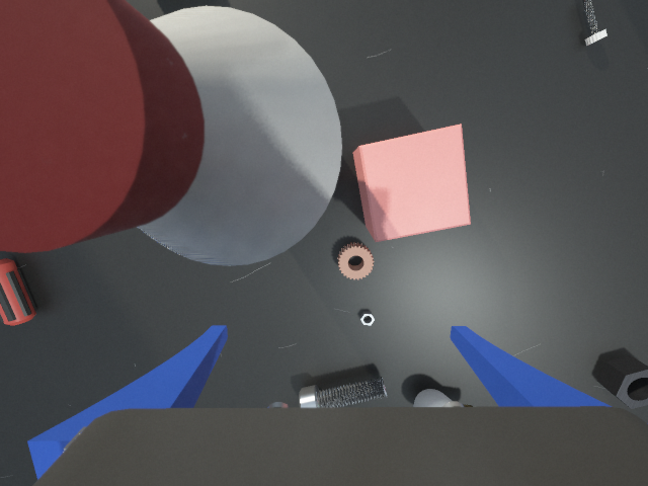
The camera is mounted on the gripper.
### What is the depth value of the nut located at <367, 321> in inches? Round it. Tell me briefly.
The distance from the camera to the nut located at <367, 321> is 9 inches.

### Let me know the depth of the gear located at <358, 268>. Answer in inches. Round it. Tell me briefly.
The estimated depth of the gear located at <358, 268> from the camera is 9 inches.

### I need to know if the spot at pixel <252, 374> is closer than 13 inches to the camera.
Yes

